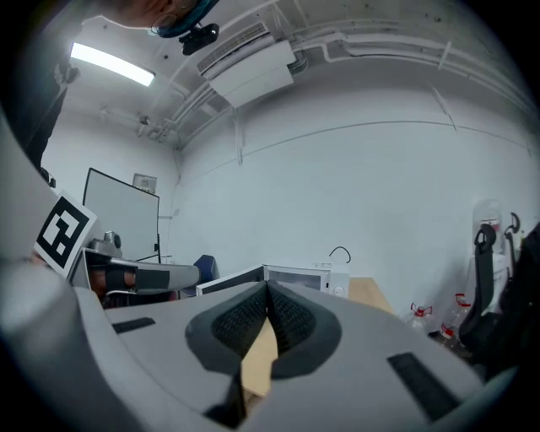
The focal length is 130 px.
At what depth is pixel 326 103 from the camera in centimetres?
101.7

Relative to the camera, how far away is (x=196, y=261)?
1.780 metres

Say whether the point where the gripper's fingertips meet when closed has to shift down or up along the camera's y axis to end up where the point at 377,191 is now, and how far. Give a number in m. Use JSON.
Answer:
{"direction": "up", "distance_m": 0.242}

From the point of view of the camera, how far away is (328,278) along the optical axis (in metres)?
0.481

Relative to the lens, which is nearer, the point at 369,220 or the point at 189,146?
the point at 369,220

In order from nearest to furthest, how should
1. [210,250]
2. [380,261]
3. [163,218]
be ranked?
[380,261]
[210,250]
[163,218]

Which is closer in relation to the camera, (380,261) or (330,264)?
(330,264)

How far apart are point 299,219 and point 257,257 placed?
22.68 inches

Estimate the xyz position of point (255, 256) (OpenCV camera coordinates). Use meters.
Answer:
(-0.145, 0.419, 1.287)

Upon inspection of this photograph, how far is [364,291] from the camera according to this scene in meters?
0.611

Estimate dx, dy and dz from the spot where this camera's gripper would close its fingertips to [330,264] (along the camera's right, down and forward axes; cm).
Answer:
(30.6, 18.5, 45.9)

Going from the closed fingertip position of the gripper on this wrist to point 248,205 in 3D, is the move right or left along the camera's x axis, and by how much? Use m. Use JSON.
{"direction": "left", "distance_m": 0.218}

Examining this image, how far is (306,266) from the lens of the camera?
56.8 centimetres

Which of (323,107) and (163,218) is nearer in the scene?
(323,107)

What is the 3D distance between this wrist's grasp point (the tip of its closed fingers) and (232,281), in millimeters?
434

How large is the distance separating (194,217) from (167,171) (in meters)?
1.221

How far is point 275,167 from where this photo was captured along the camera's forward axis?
4.089 ft

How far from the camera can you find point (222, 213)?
1548mm

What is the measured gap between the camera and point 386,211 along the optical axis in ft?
2.555

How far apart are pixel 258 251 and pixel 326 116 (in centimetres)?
153.7

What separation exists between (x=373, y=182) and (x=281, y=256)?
101.9 centimetres

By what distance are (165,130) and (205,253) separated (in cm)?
227.2

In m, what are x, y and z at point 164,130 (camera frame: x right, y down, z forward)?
(-1.858, -1.528, 1.631)

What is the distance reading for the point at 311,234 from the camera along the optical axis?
1043 millimetres

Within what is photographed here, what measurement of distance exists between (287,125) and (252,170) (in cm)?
63.4

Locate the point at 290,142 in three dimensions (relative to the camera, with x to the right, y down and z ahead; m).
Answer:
(0.220, -0.756, 1.188)

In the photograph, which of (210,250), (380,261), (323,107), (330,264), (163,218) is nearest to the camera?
(330,264)
